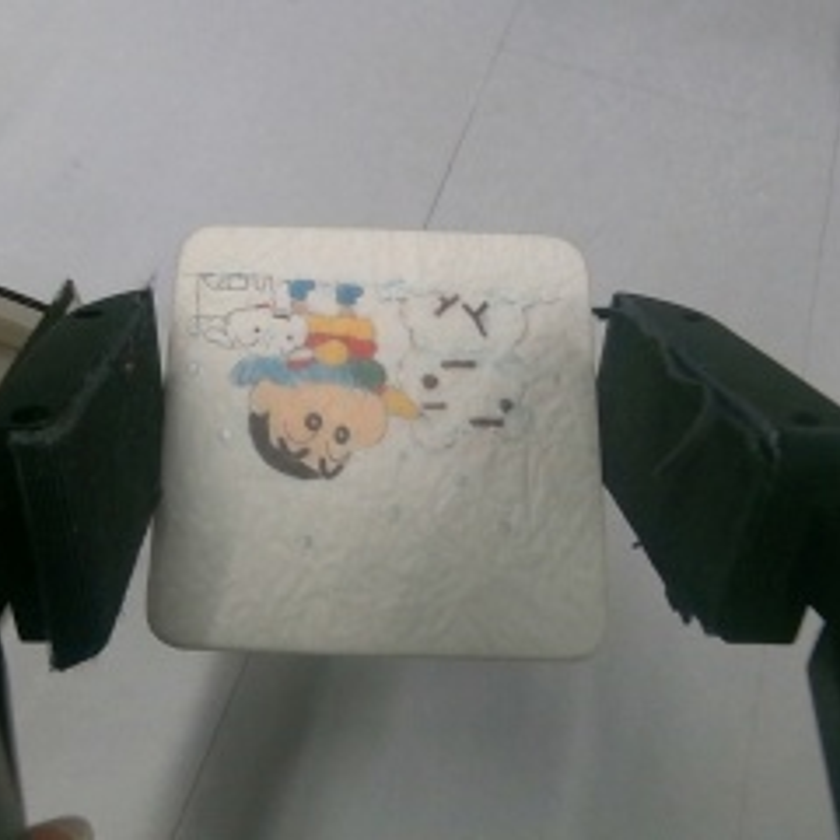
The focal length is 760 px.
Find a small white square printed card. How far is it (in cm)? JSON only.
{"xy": [376, 526], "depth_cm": 8.8}
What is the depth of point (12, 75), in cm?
20.2
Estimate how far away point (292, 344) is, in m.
0.093
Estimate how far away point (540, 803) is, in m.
0.132
